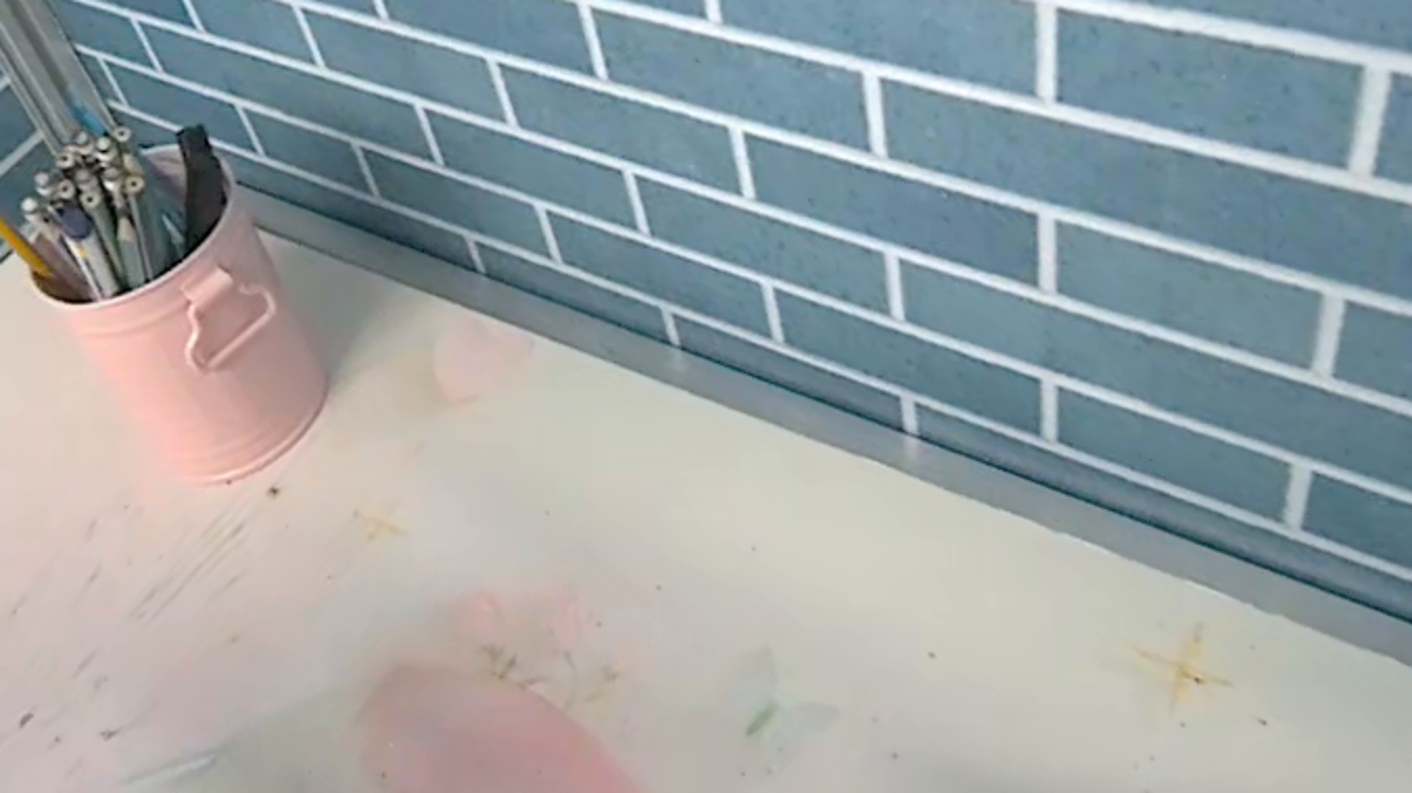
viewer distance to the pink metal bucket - 61.6 cm.
